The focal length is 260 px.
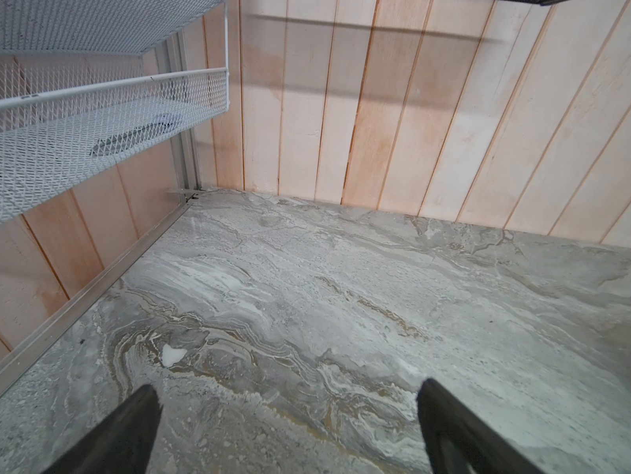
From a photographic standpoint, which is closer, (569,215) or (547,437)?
(547,437)

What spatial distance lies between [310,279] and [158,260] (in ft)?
0.597

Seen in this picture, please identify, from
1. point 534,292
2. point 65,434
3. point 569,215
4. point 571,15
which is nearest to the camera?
point 65,434

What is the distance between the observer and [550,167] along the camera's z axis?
0.447 m

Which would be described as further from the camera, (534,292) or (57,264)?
(534,292)

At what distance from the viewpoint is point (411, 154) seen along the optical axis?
453mm

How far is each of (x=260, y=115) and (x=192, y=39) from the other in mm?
139

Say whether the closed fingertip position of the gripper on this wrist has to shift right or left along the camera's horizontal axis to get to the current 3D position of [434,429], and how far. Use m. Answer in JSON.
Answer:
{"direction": "right", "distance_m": 0.048}

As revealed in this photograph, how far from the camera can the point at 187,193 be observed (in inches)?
16.77

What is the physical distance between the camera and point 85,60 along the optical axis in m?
0.241

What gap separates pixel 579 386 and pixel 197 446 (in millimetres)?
311

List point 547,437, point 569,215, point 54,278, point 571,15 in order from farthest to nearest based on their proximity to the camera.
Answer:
point 569,215, point 571,15, point 54,278, point 547,437

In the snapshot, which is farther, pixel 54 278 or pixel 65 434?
pixel 54 278

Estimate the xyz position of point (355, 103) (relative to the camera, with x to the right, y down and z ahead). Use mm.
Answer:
(59, -192, 424)

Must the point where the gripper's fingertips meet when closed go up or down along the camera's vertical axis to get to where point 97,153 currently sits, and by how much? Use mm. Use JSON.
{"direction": "up", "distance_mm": 114}

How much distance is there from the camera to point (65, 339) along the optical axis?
0.676ft

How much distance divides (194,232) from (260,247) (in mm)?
96

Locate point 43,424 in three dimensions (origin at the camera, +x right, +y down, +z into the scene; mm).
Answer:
(-186, 120, 158)

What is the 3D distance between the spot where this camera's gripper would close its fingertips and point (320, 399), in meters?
0.127

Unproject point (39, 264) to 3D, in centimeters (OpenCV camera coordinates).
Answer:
(-29.0, 2.6, 24.7)

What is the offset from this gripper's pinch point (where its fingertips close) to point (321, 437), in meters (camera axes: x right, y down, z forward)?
(0.015, 0.077, 0.090)

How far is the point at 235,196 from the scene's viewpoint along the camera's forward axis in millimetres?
439

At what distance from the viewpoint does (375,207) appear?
0.500m

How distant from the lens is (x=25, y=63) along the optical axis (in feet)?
0.627

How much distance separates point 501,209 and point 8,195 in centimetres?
59.2

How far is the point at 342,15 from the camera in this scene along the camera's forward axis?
14.80 inches

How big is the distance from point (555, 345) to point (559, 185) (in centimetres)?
28.7
